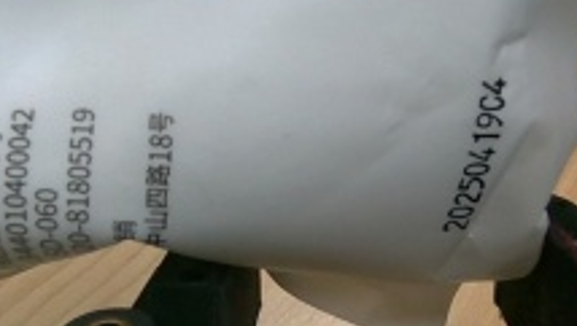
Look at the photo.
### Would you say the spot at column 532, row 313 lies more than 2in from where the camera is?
Yes

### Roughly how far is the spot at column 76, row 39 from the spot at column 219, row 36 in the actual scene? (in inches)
0.5in

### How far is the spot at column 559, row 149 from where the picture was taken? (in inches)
2.5in

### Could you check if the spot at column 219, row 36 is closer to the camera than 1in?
No

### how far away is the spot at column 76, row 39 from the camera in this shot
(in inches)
2.2in

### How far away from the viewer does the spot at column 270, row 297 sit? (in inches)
7.7in

